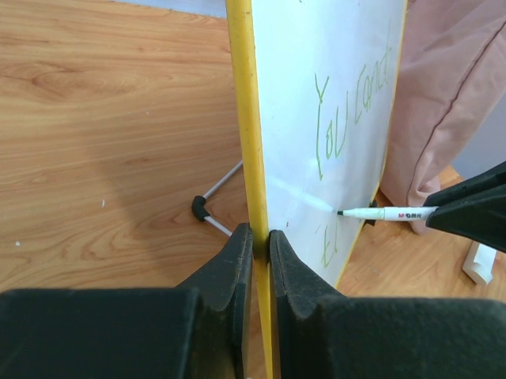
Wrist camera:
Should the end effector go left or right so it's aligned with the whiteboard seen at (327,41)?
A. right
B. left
A
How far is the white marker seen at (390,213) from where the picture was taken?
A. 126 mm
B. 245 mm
B
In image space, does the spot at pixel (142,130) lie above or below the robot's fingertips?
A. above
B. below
A
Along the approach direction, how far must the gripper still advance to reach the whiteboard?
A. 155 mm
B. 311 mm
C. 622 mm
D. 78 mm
D
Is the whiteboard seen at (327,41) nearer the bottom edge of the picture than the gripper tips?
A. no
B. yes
A
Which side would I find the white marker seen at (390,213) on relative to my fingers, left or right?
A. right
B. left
A
